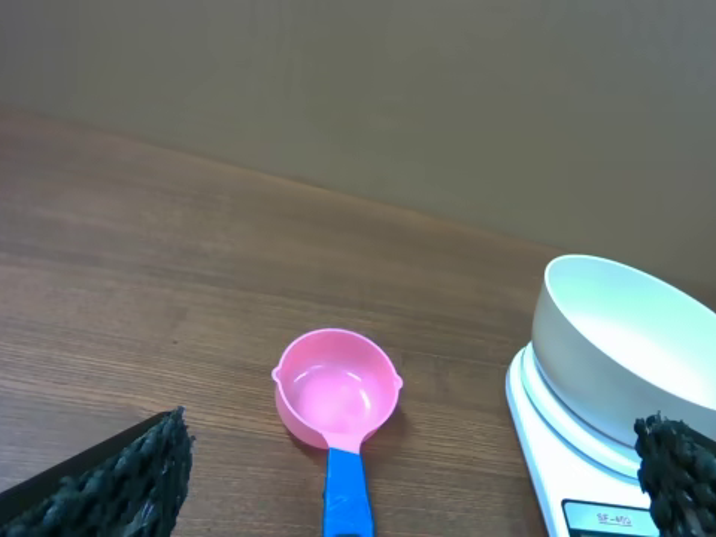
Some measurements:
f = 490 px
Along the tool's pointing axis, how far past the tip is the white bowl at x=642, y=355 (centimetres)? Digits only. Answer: 26.0
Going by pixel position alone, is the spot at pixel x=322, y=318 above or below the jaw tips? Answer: above
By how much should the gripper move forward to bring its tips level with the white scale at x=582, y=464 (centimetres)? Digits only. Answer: 15.1
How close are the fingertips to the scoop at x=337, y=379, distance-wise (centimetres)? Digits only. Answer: 23.9
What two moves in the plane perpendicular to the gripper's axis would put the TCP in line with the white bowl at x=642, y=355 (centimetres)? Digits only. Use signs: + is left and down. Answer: [-18.0, 17.0]
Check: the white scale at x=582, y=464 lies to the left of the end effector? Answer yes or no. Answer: no
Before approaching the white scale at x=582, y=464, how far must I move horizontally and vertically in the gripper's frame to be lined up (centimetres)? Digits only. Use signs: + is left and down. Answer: [-10.0, 17.4]
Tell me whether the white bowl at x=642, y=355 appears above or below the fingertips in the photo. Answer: above
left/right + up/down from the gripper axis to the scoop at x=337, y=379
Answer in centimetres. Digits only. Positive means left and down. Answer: [5.9, 13.6]
